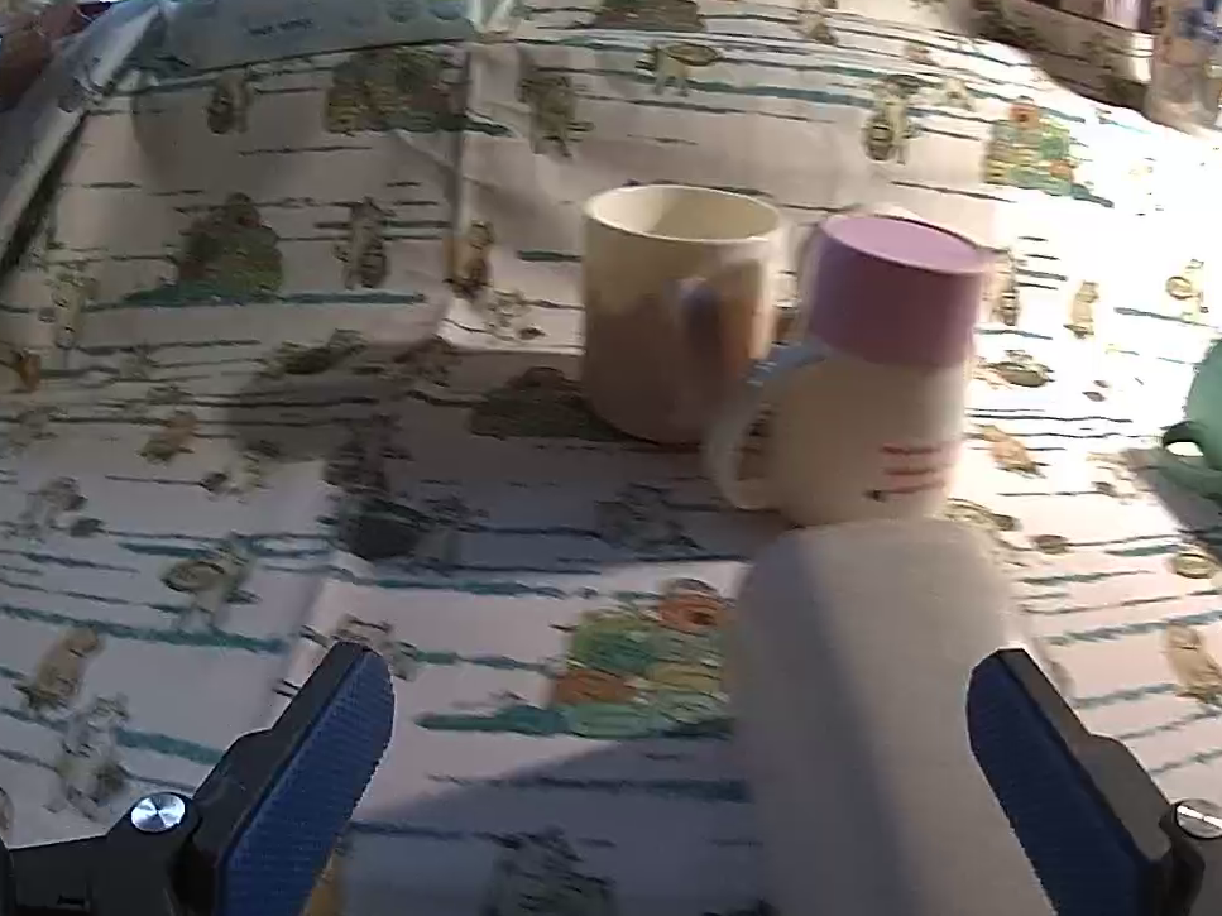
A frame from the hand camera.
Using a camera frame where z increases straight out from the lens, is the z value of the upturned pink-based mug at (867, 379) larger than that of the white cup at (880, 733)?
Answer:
yes
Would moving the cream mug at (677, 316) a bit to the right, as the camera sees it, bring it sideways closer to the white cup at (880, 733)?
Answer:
yes
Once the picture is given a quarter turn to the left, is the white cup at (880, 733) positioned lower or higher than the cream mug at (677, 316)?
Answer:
higher
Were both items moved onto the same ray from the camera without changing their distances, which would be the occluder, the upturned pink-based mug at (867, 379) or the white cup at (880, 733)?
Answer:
the white cup
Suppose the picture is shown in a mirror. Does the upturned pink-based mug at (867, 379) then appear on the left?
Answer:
yes
